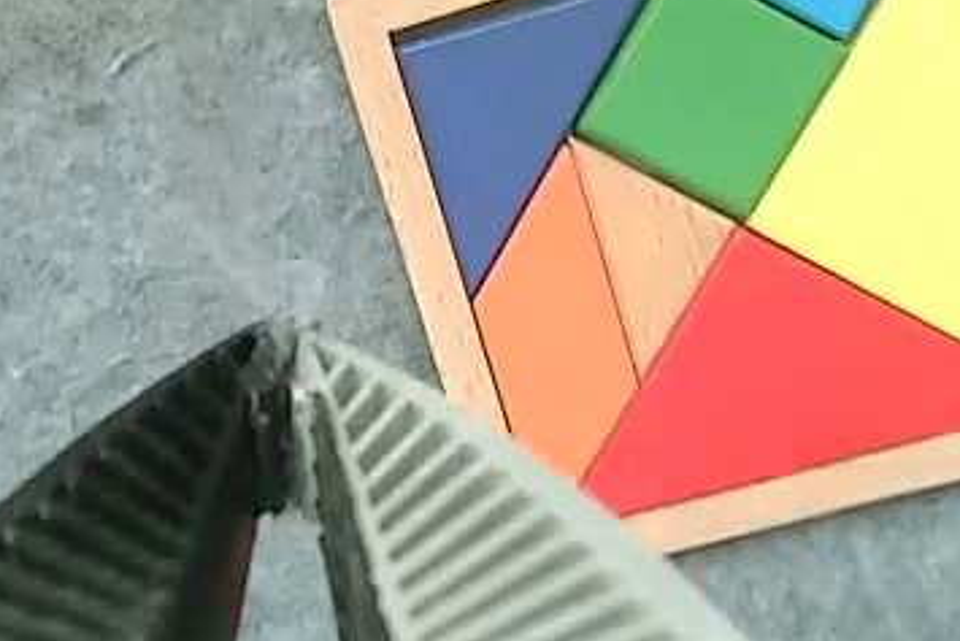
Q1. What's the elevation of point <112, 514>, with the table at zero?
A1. 136 mm.

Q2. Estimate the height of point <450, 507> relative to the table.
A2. 135 mm.

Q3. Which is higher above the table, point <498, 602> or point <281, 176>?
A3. Point <498, 602>.

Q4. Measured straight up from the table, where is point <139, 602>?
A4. 146 mm.

